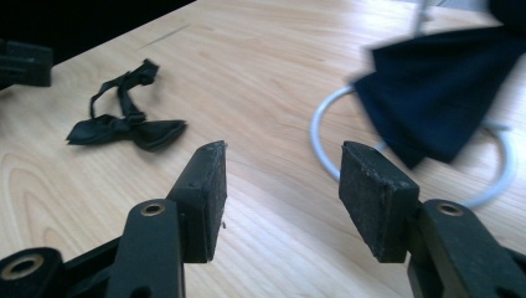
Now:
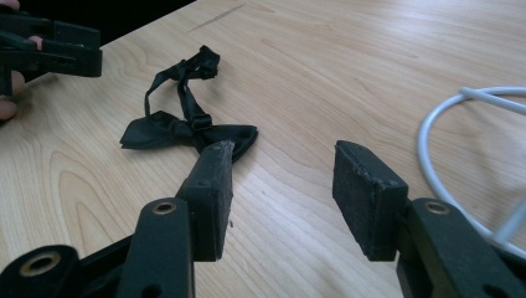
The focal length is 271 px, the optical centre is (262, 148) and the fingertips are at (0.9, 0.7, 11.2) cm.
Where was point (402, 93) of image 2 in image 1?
[307, 88]
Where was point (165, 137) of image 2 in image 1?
[106, 132]
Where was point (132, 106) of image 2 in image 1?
[81, 112]
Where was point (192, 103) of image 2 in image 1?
[129, 104]
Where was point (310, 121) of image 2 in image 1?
[231, 114]
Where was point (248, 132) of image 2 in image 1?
[177, 125]
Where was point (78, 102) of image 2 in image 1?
[32, 112]
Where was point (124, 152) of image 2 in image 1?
[71, 148]
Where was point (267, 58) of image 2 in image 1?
[203, 68]
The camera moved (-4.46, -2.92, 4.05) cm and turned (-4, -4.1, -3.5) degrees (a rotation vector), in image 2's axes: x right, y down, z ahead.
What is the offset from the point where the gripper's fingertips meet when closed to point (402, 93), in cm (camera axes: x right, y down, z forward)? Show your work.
Same point in image 1: (307, 88)
Lens distortion: small
With the camera's turn undone = (307, 88) rotated by (4, 4.1, 3.5) degrees = (333, 70)
Parallax in x = 333 - 402 = -69 px
Pixels from centre = 333 - 262 = 71 px
Depth = (focal length * move right - pixels from centre * move ahead) / parallax = (271 * (-4.46) - 71 * 4.05) / (-69) = (-1208.66 - 287.55) / (-69) = -1496.21 / (-69) = 21.7 cm
Right of the camera = (x - centre x) * depth / focal length = (402 - 262) * 21.7 / 271 = 11.2 cm
Down from the camera = (y - centre y) * depth / focal length = (93 - 148) * 21.7 / 271 = -4.4 cm
Offset = (right, down, depth) - fingertips = (11.2, -4.4, 21.7) - (0.9, 0.7, 11.2) = (10.3, -5.1, 10.5) cm
Between the fingers? no
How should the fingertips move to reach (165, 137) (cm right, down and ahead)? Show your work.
Same point in image 1: (106, 132)
Lens distortion: small
With the camera's turn undone = (106, 132) rotated by (4, 4.1, 3.5) degrees = (132, 105)
Parallax in x = 132 - 165 = -33 px
Pixels from centre = 132 - 262 = -130 px
Depth = (focal length * move right - pixels from centre * move ahead) / parallax = (271 * (-4.46) - (-130) * 4.05) / (-33) = (-1208.66 - (-526.5)) / (-33) = -682.16 / (-33) = 20.7 cm
Right of the camera = (x - centre x) * depth / focal length = (165 - 262) * 20.7 / 271 = -7.4 cm
Down from the camera = (y - centre y) * depth / focal length = (137 - 148) * 20.7 / 271 = -0.8 cm
Offset = (right, down, depth) - fingertips = (-7.4, -0.8, 20.7) - (0.9, 0.7, 11.2) = (-8.3, -1.5, 9.5) cm
Between the fingers? no
